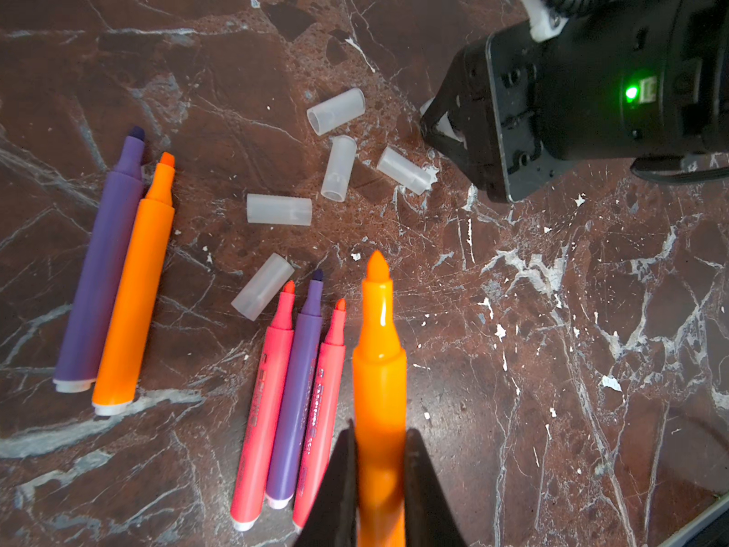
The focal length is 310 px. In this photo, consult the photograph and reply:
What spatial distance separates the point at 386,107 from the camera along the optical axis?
0.713 ft

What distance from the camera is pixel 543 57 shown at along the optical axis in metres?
0.13

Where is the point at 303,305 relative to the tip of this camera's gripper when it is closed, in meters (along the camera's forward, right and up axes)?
(0.091, -0.041, 0.033)

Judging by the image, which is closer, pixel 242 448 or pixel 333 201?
pixel 242 448

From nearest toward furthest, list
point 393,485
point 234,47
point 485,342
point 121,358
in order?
point 393,485 → point 121,358 → point 234,47 → point 485,342

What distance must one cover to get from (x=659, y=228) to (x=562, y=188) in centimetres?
14.0

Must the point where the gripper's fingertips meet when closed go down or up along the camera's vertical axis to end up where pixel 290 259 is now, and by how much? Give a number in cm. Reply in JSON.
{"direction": "up", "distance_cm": 5.9}

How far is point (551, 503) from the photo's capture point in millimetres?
239

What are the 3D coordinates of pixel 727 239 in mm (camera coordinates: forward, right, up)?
(340, 433, 38)

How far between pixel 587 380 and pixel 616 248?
12.2 centimetres

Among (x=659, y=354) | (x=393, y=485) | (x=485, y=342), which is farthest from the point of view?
(x=659, y=354)

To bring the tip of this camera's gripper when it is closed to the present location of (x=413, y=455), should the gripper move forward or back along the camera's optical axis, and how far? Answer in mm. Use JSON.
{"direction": "back", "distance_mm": 23}

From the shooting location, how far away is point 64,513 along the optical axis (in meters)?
0.15

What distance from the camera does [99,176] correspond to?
6.54 inches

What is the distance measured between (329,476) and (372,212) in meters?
0.16

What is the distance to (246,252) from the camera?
184 millimetres

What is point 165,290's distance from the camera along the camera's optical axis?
0.563ft

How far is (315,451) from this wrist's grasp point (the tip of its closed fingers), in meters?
0.10

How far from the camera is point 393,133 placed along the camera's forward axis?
218 millimetres

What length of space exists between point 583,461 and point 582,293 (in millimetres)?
134

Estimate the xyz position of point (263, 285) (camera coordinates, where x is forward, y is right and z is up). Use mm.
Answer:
(176, -57, -6)

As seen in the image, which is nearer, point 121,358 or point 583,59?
point 583,59

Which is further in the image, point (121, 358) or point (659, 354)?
point (659, 354)

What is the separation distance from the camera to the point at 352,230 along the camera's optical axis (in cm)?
20.4

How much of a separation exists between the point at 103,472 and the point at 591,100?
0.27 meters

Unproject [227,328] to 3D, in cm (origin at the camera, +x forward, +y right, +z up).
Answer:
(17.9, -7.8, -2.9)

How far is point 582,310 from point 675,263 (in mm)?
148
